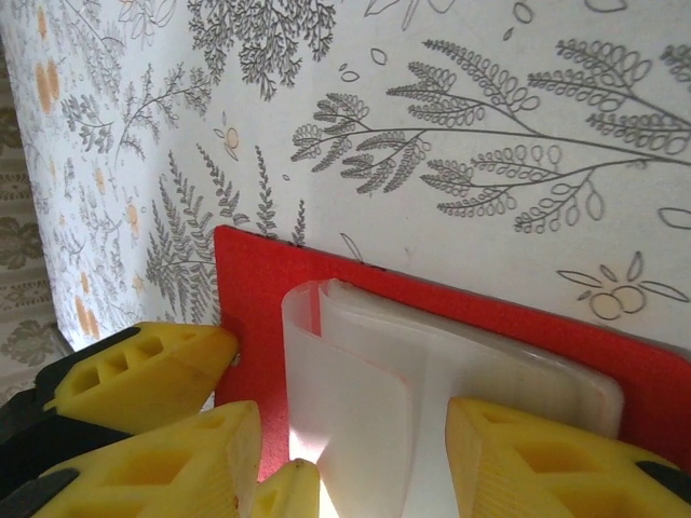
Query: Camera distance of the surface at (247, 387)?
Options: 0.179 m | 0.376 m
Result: 0.179 m
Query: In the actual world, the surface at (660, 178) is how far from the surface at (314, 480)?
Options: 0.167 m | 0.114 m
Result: 0.114 m
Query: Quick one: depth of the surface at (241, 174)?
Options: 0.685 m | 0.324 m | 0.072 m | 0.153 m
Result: 0.153 m
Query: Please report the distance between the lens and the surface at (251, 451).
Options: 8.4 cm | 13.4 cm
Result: 8.4 cm
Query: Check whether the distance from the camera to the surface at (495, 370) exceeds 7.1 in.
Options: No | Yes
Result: No
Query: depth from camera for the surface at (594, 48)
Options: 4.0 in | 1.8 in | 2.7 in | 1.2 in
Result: 2.7 in
